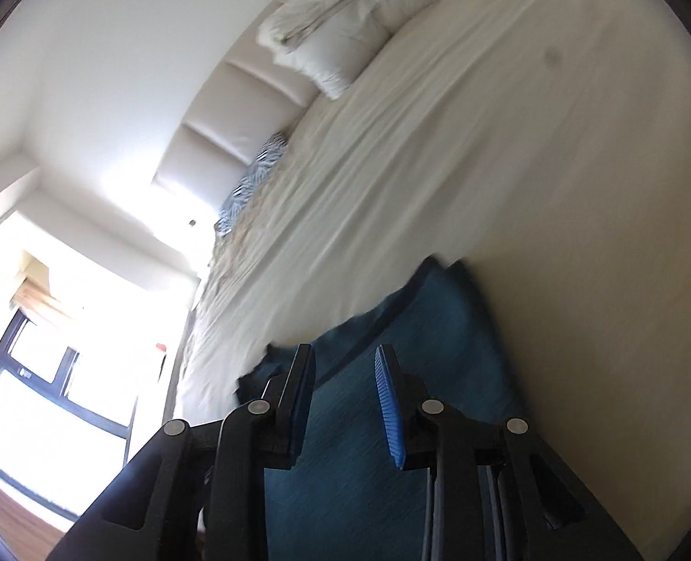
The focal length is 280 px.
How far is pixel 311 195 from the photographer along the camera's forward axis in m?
0.515

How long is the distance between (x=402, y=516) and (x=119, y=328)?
105.03 inches

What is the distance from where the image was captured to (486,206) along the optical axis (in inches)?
7.38

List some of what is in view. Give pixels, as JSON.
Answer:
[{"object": "bright window", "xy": [54, 375]}, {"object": "sweater", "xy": [399, 352]}]

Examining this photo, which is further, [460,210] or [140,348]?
[140,348]

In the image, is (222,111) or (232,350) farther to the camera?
(222,111)

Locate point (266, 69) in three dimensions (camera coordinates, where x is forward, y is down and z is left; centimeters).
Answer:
(116.7, -112.1, 41.9)

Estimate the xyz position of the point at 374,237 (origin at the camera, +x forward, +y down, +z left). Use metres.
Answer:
(0.290, -0.045, -0.029)

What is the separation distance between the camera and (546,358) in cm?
11.3

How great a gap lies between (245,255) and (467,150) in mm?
713

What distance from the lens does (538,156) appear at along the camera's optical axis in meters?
0.161

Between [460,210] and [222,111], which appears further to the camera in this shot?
[222,111]

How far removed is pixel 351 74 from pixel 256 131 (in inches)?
30.64

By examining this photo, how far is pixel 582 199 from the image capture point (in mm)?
124

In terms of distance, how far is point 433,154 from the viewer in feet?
0.877

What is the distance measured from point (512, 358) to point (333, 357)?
0.500 feet

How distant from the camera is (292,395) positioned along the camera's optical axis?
0.086m

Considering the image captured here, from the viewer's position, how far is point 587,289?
4.22 inches
